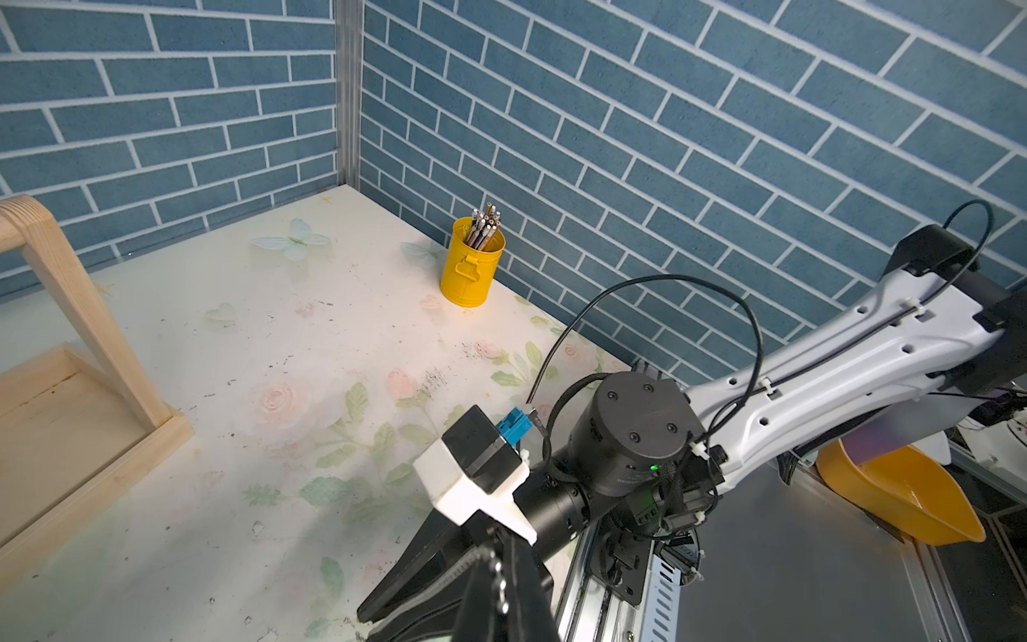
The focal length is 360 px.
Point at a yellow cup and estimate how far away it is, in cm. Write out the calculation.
Pixel: (468, 273)
Opposite edges: (447, 255), (494, 272)
Apparent size = sqrt((494 - 447)**2 + (272 - 255)**2) = 50 px
True size ~ 8.3 cm
Depth = focal length * true size / apparent size = 360 * 8.3 / 50 = 59.8 cm
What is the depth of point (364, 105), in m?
0.701
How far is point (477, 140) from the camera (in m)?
0.638
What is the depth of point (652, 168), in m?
0.538
